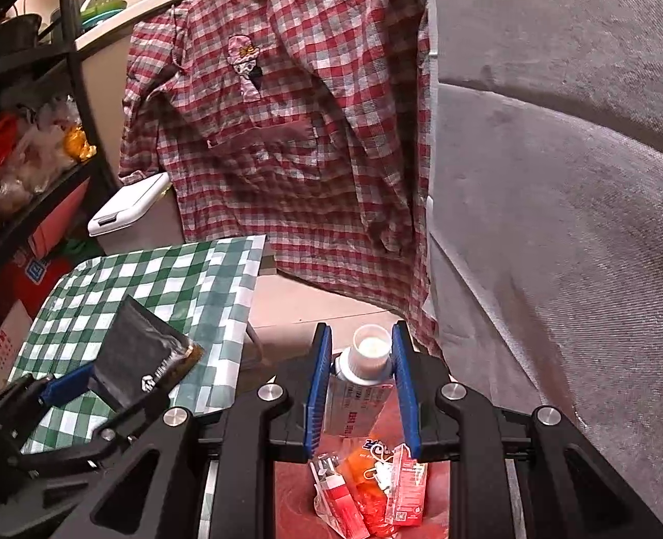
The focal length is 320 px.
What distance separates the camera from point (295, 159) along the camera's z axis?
0.602 meters

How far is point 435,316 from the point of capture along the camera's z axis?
44.4cm

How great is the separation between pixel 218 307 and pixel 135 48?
0.710 meters

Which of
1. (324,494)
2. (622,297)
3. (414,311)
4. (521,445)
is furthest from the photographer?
(414,311)

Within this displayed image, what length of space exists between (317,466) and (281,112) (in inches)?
24.40

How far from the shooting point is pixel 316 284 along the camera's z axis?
82.3cm

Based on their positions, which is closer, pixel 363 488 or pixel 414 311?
pixel 363 488

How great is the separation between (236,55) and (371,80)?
0.369 meters

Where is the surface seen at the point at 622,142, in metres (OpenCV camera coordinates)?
(0.123, -0.053, 0.083)

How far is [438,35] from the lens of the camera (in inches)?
10.10

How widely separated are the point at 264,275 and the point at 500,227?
76.6cm

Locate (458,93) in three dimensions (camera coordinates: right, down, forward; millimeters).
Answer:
(117, -166, 249)

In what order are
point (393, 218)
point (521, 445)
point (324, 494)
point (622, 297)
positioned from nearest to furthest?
1. point (521, 445)
2. point (622, 297)
3. point (324, 494)
4. point (393, 218)

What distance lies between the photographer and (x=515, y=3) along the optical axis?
0.395 ft

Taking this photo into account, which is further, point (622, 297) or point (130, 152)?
point (130, 152)

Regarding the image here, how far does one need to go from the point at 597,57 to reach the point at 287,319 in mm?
773

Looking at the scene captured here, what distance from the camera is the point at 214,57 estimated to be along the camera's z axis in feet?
1.810

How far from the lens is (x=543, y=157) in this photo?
149mm

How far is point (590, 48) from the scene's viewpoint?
81mm

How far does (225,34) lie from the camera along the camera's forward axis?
1.656 ft

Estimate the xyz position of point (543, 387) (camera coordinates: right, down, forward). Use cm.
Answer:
(14.6, 8.5, 17.5)

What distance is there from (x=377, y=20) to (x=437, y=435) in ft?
1.330

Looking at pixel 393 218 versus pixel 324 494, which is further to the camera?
pixel 393 218
